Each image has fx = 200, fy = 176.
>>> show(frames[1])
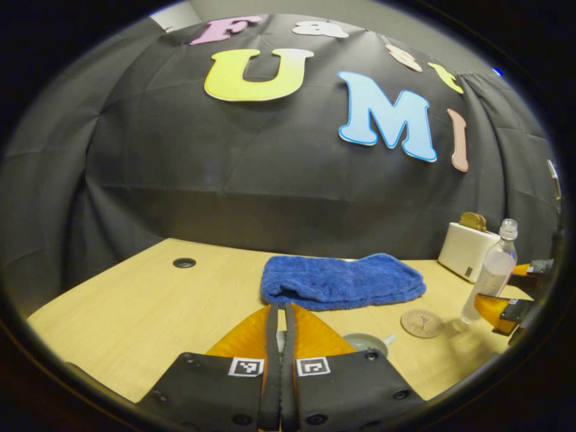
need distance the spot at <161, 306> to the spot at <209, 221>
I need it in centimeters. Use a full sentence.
The vector from the spot at <161, 306> to the spot at <209, 221> has a length of 34.4cm.
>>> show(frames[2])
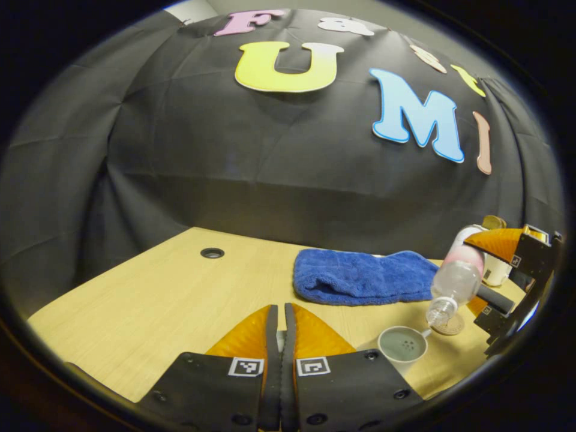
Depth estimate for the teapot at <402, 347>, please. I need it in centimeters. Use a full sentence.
From the viewpoint of this photo, the teapot at <402, 347> is 14.3cm away.
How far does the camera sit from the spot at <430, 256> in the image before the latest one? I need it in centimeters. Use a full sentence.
Along the camera's viewing axis, the spot at <430, 256> in the image before the latest one is 55.8cm out.
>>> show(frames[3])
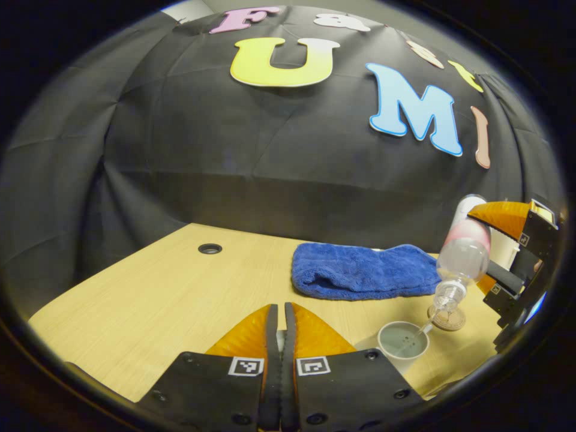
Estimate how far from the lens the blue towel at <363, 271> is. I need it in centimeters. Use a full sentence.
The camera is separated from the blue towel at <363, 271> by 33.5cm.
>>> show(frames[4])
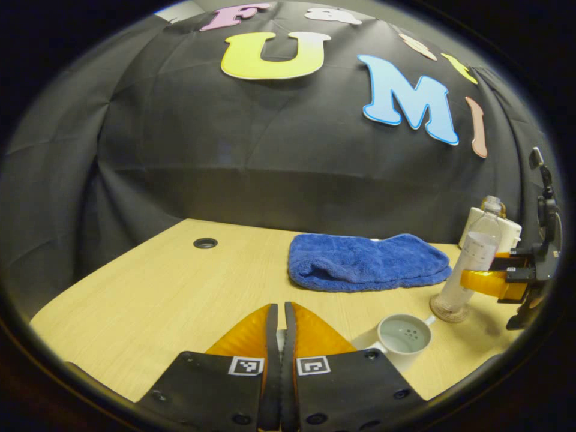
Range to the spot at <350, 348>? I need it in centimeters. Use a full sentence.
The image puts the spot at <350, 348> at a depth of 7.4cm.
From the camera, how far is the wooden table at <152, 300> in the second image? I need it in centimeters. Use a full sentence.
The estimated depth of the wooden table at <152, 300> in the second image from the camera is 21.0cm.
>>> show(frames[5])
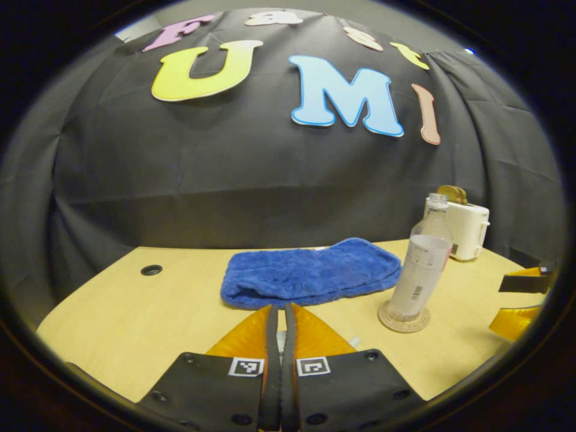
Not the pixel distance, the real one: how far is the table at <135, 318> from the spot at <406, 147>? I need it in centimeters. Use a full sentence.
The actual distance between the table at <135, 318> and the spot at <406, 147> is close to 84.0cm.
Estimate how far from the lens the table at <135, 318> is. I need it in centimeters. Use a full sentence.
From the look of it, the table at <135, 318> is 19.0cm from the camera.
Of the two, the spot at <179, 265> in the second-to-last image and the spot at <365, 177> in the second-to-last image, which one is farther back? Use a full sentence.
Out of the spot at <179, 265> in the second-to-last image and the spot at <365, 177> in the second-to-last image, the one further from the camera is the spot at <365, 177> in the second-to-last image.
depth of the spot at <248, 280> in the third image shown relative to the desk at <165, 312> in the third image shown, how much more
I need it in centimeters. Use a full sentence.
The distance from the camera to the spot at <248, 280> in the third image shown exceeds that to the desk at <165, 312> in the third image shown by 13.3cm.
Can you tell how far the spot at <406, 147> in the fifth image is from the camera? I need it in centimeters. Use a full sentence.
In camera coordinates, the spot at <406, 147> in the fifth image has a depth of 50.7cm.
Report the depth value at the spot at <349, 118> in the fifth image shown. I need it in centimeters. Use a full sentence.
The camera is separated from the spot at <349, 118> in the fifth image shown by 48.0cm.
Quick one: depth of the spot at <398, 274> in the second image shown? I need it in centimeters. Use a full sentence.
The camera sees the spot at <398, 274> in the second image shown at a depth of 35.1cm.
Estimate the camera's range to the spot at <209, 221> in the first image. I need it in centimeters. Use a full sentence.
The spot at <209, 221> in the first image has a depth from the camera of 53.5cm.
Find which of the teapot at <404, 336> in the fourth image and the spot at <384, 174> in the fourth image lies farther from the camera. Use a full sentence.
Of the teapot at <404, 336> in the fourth image and the spot at <384, 174> in the fourth image, the camera is farther from the spot at <384, 174> in the fourth image.
